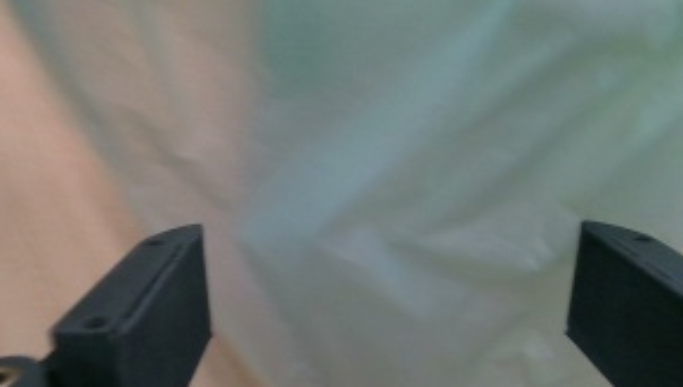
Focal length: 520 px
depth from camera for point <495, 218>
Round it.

11 centimetres

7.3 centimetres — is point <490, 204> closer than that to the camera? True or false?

False

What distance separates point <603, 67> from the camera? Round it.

10 centimetres

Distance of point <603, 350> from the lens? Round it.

9 centimetres

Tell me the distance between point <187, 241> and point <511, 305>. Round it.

7 centimetres

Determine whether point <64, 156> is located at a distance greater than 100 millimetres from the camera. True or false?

True

